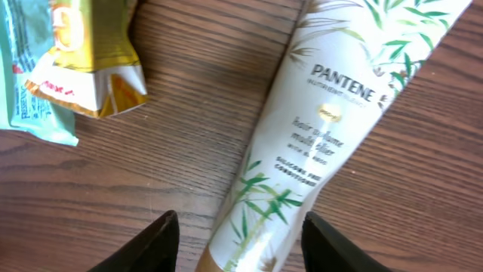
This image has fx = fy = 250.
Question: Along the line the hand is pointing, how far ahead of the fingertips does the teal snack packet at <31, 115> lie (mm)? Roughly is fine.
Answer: 64 mm ahead.

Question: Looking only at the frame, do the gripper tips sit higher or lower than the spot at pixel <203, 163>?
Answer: In the frame, the gripper tips appear lower than the spot at pixel <203, 163>.

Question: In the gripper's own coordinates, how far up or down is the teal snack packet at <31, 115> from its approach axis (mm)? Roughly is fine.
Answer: Nudge it 21 mm up.

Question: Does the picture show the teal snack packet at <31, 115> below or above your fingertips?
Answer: The teal snack packet at <31, 115> appears above the fingertips in the picture.

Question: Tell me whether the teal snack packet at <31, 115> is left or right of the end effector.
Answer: Left, as far as I can tell.

